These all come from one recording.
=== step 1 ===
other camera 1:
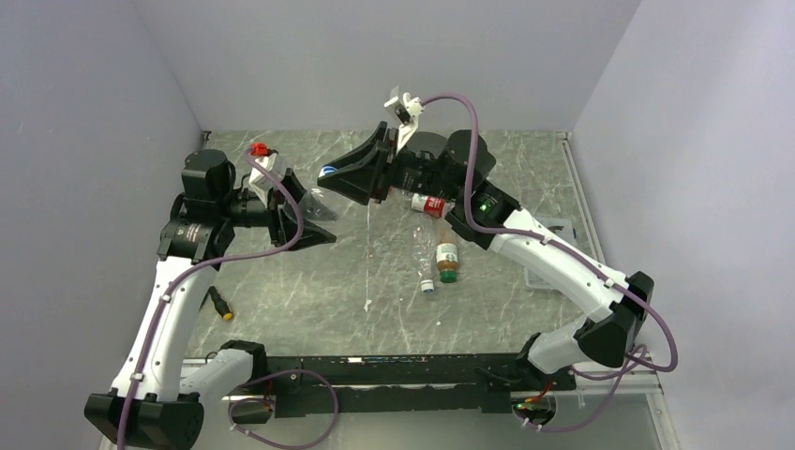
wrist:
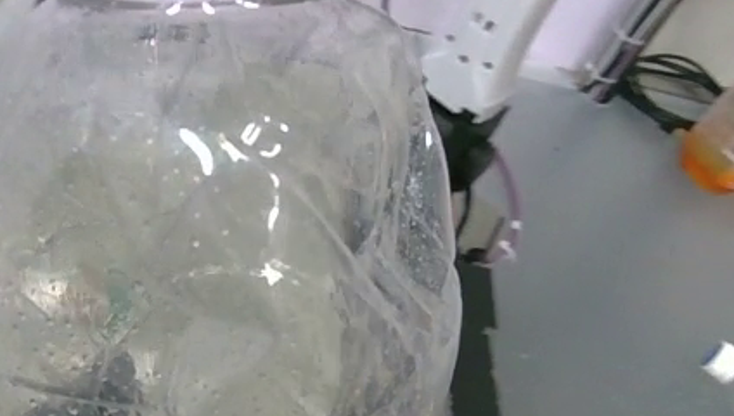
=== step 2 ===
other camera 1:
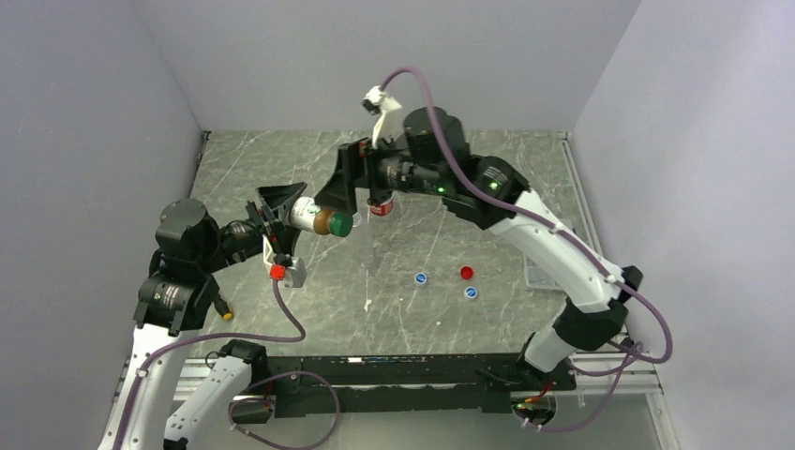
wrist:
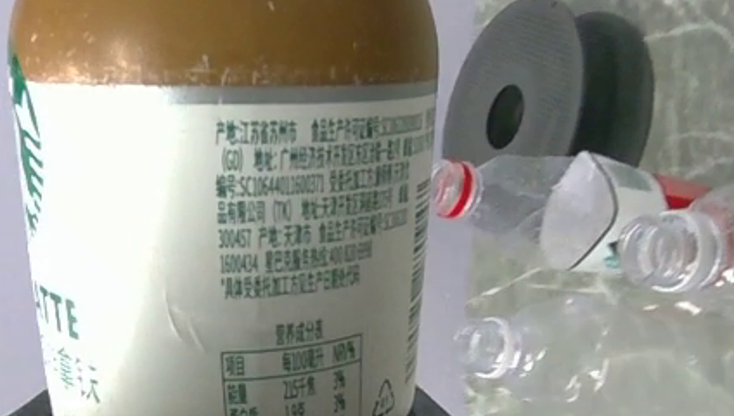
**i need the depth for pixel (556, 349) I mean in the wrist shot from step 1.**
647 mm

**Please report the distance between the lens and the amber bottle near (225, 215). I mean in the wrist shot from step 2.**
75 mm

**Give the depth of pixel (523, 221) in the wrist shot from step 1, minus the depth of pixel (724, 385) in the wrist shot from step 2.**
253 mm

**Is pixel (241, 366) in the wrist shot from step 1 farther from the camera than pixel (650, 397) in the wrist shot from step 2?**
nope

